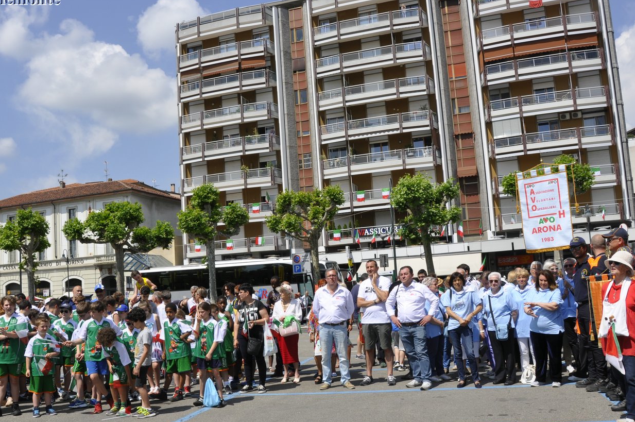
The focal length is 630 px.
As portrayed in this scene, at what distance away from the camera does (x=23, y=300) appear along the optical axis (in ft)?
37.3

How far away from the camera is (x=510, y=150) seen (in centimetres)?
4460

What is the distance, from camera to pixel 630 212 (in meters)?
43.0

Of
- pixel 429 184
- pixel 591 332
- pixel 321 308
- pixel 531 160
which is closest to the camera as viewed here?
pixel 591 332

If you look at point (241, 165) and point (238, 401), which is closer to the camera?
point (238, 401)

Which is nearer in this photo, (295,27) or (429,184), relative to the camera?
(429,184)

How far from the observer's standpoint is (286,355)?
11739 mm

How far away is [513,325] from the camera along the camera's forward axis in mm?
10165

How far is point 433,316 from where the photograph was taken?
10392 mm

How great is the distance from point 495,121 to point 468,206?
6.40 m

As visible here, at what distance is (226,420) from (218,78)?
150 ft

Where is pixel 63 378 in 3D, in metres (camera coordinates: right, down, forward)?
(-5.27, 3.48, 12.72)

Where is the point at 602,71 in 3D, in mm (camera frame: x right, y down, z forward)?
(19761, -9676, 44576)

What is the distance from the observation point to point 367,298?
11308 mm

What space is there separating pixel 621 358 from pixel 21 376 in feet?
32.8

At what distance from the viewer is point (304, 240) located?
39.5 m

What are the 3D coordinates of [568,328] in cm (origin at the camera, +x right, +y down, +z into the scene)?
(398, 186, 1002)

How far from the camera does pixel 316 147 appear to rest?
1964 inches

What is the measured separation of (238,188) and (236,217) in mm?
11350

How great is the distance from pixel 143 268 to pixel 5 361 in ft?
139

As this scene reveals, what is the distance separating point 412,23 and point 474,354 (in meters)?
40.6

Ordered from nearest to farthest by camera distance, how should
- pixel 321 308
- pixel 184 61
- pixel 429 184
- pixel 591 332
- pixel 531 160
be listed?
1. pixel 591 332
2. pixel 321 308
3. pixel 429 184
4. pixel 531 160
5. pixel 184 61
